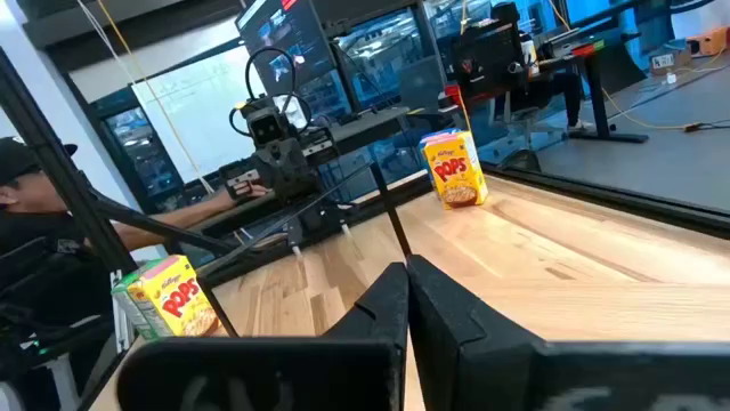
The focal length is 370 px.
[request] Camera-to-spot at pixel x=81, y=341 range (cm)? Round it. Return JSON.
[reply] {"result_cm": 70}
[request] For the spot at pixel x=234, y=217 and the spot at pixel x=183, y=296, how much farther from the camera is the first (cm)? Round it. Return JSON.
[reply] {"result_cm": 55}
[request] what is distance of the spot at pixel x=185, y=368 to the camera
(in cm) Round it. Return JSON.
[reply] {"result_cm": 4}
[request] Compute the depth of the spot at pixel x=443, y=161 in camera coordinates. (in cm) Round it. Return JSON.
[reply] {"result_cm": 64}
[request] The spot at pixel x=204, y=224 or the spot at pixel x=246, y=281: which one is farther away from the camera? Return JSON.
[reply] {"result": "spot at pixel x=204, y=224"}
